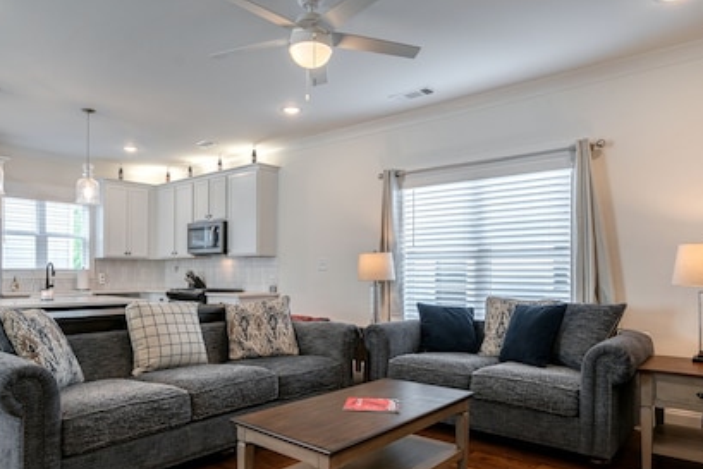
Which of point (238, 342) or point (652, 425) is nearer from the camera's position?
point (652, 425)

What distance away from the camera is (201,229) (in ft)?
20.8

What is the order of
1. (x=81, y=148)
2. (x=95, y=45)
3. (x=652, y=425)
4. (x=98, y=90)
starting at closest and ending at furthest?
(x=652, y=425) → (x=95, y=45) → (x=98, y=90) → (x=81, y=148)

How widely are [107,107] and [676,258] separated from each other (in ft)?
15.5

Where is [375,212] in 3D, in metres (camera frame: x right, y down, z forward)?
(0.23, -0.21, 5.15)

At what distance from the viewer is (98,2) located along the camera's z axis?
284 cm

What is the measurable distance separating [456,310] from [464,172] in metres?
1.28

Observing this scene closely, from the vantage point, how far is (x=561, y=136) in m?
4.09

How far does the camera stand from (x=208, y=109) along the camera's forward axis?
4722 mm

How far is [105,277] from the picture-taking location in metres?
6.77

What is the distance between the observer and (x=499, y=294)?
14.2ft

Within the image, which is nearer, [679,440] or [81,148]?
[679,440]

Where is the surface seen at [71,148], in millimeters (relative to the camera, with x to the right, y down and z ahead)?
(-3464, -1047, 6104)

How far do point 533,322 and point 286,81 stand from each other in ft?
8.63

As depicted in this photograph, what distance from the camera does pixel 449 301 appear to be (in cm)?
463

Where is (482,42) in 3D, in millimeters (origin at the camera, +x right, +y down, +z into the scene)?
(854, -1260, 3446)

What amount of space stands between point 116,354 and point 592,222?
3.44 metres

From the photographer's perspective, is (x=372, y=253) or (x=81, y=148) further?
(x=81, y=148)

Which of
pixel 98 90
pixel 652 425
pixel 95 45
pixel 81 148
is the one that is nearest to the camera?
pixel 652 425

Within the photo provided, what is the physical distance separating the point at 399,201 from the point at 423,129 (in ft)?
2.35

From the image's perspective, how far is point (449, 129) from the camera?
15.5 feet

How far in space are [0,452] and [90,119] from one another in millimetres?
3630

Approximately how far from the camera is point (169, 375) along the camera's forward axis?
115 inches
